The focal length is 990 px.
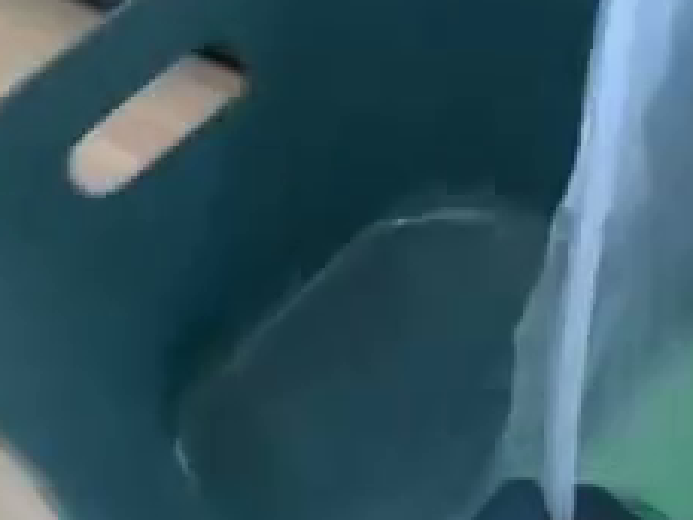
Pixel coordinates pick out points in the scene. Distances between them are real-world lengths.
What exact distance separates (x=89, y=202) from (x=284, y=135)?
2.54 inches

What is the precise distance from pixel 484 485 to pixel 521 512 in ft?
0.649

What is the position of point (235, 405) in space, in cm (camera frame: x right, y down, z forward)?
(-3.6, 4.9, 33.3)

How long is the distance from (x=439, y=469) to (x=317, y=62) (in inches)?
5.07

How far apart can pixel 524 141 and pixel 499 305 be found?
0.053m

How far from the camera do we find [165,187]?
300mm

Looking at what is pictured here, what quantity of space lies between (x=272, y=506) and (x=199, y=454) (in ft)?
0.114

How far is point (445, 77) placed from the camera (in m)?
0.312

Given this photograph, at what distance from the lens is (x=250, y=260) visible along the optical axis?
331 mm

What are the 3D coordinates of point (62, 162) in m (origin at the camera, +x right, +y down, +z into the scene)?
(-0.075, -0.025, 0.279)

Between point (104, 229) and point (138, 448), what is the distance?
68 millimetres

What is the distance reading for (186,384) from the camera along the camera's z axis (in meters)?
0.333

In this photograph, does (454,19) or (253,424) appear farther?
(253,424)

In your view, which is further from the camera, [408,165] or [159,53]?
[408,165]

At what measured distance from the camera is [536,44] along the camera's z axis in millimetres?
276

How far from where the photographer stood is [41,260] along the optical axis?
10.94 inches

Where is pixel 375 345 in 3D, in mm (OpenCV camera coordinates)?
(10, 29, 328)

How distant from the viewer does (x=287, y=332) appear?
34.3 centimetres

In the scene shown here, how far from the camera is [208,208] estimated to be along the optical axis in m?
0.312

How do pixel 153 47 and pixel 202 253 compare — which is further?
pixel 202 253

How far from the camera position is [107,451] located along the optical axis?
287 millimetres
